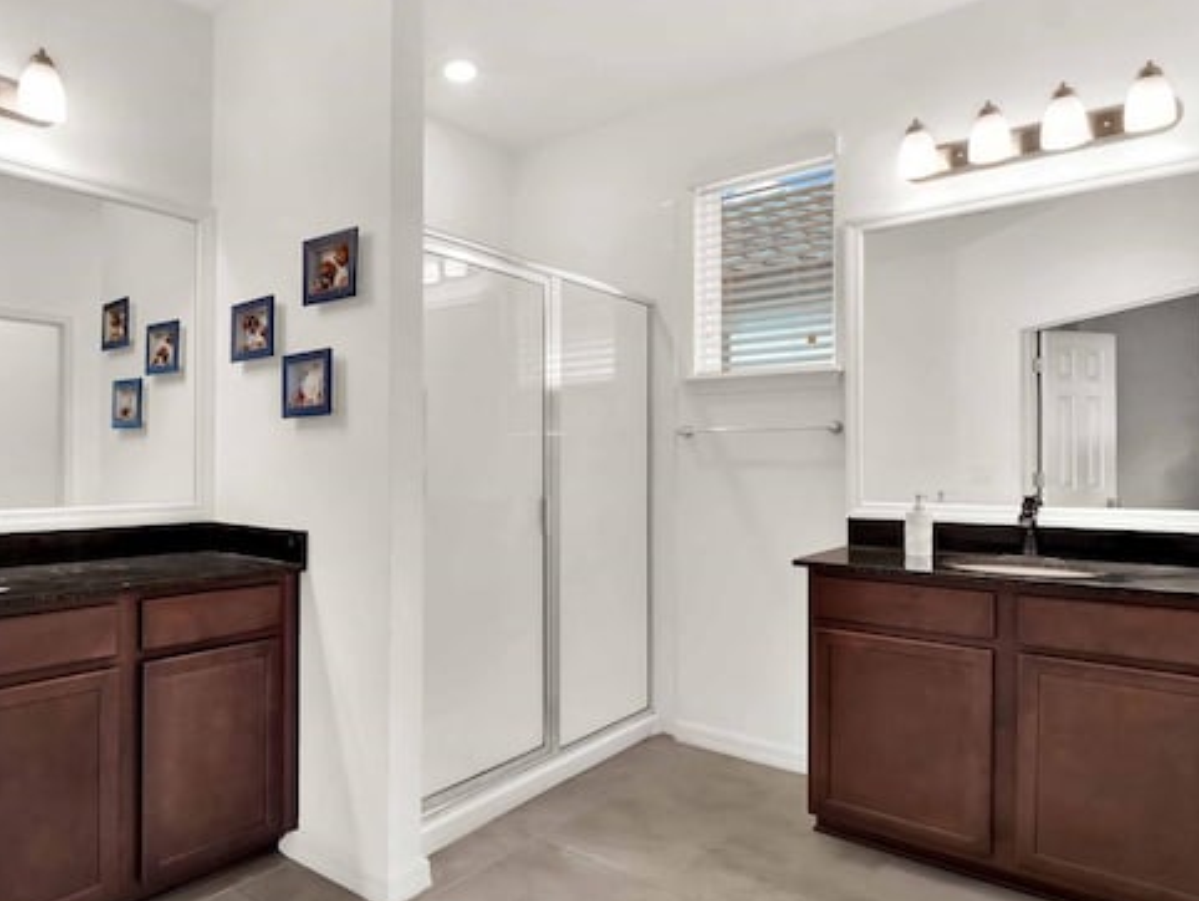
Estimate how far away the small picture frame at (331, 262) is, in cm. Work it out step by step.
Edges: (331, 232), (331, 302)
Real size ~ 20.4 cm
Size in pixels = 302 - 232 = 70 px
Focal length ~ 830 px
Depth = focal length * real size / size in pixels = 830 * 20.4 / 70 = 241.9 cm
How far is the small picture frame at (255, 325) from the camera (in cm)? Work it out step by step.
Edges: (252, 298), (252, 361)
Real size ~ 20.3 cm
Size in pixels = 361 - 298 = 63 px
Depth = focal length * real size / size in pixels = 830 * 20.3 / 63 = 267.4 cm
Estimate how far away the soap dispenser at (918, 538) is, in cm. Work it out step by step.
Edges: (919, 495), (918, 571)
Real size ~ 24.4 cm
Size in pixels = sqrt((919 - 918)**2 + (571 - 495)**2) = 76 px
Depth = focal length * real size / size in pixels = 830 * 24.4 / 76 = 266.5 cm
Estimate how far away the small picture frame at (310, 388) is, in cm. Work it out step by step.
Edges: (306, 350), (306, 418)
Real size ~ 20.3 cm
Size in pixels = 418 - 350 = 68 px
Depth = focal length * real size / size in pixels = 830 * 20.3 / 68 = 247.8 cm
